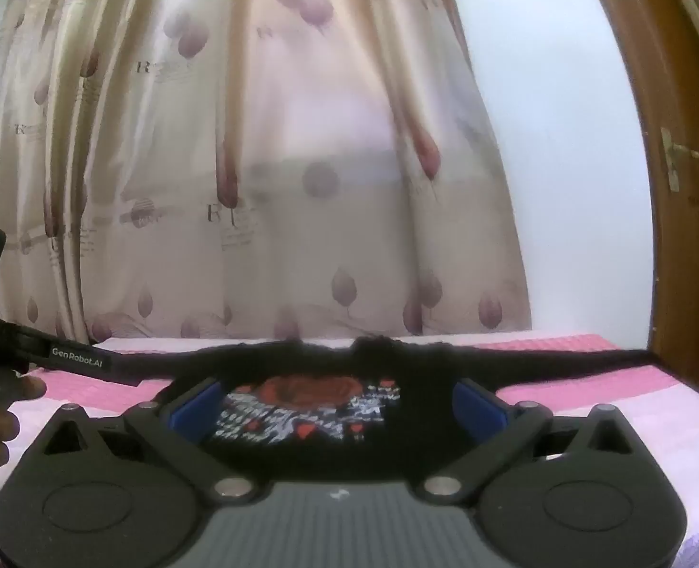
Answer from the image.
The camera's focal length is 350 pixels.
viewer distance to the spot at pixel (371, 38): 652 millimeters
camera range to the spot at pixel (512, 29): 635 millimeters
the spot at pixel (224, 163) depth value: 647 millimeters
Euclidean distance the spot at pixel (379, 316) to the spot at pixel (80, 320): 764 millimeters
